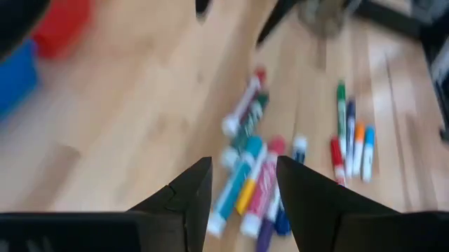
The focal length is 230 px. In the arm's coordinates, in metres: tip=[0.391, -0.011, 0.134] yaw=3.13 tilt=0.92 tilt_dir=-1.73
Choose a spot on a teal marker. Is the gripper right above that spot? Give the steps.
Teal marker: at (223, 207)
Going straight down, the gripper lands at: (208, 220)
Error right in the image ~ 0.012 m
Error up in the image ~ 0.010 m
Image right, in the arm's axes = (cos(yaw), sin(yaw)) = (cos(3.13), sin(3.13)) = (-1.000, 0.012)
Image up, in the arm's axes = (-sin(yaw), cos(yaw)) = (-0.012, -1.000)
Move = error right * image right + error up * image up = 0.012 * (-1.000, 0.012) + 0.010 * (-0.012, -1.000) = (-0.012, -0.010) m
New position = tip + move = (0.391, -0.011) + (-0.012, -0.010) = (0.379, -0.021) m
Length of the move = sqrt((-0.012)**2 + (-0.010)**2) = 0.016 m
Lined up (within 0.02 m)? 0.016 < 0.02, so yes
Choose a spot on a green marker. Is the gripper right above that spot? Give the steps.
Green marker: at (231, 153)
Going straight down, the gripper lands at: (208, 220)
Error right in the image ~ 0.020 m
Error up in the image ~ 0.068 m
Image right, in the arm's axes = (cos(yaw), sin(yaw)) = (cos(3.13), sin(3.13)) = (-1.000, 0.012)
Image up, in the arm's axes = (-sin(yaw), cos(yaw)) = (-0.012, -1.000)
Move = error right * image right + error up * image up = 0.020 * (-1.000, 0.012) + 0.068 * (-0.012, -1.000) = (-0.021, -0.068) m
New position = tip + move = (0.391, -0.011) + (-0.021, -0.068) = (0.370, -0.079) m
Length of the move = sqrt((-0.021)**2 + (-0.068)**2) = 0.071 m
Lined up (within 0.02 m)? 0.071 >= 0.02, so no
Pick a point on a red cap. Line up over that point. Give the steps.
Red cap: at (335, 151)
Going straight down, the gripper lands at: (208, 220)
Error right in the image ~ 0.166 m
Error up in the image ~ 0.091 m
Image right, in the arm's axes = (cos(yaw), sin(yaw)) = (cos(3.13), sin(3.13)) = (-1.000, 0.012)
Image up, in the arm's axes = (-sin(yaw), cos(yaw)) = (-0.012, -1.000)
Move = error right * image right + error up * image up = 0.166 * (-1.000, 0.012) + 0.091 * (-0.012, -1.000) = (-0.167, -0.089) m
New position = tip + move = (0.391, -0.011) + (-0.167, -0.089) = (0.224, -0.100) m
Length of the move = sqrt((-0.167)**2 + (-0.089)**2) = 0.189 m
Lined up already (within 0.02 m)? 0.189 >= 0.02, so no
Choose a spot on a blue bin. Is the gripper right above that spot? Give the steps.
Blue bin: at (17, 70)
Going straight down, the gripper lands at: (208, 220)
Error right in the image ~ -0.198 m
Error up in the image ~ 0.122 m
Image right, in the arm's axes = (cos(yaw), sin(yaw)) = (cos(3.13), sin(3.13)) = (-1.000, 0.012)
Image up, in the arm's axes = (-sin(yaw), cos(yaw)) = (-0.012, -1.000)
Move = error right * image right + error up * image up = -0.198 * (-1.000, 0.012) + 0.122 * (-0.012, -1.000) = (0.197, -0.124) m
New position = tip + move = (0.391, -0.011) + (0.197, -0.124) = (0.588, -0.135) m
Length of the move = sqrt(0.197**2 + (-0.124)**2) = 0.233 m
Lined up (within 0.02 m)? 0.233 >= 0.02, so no
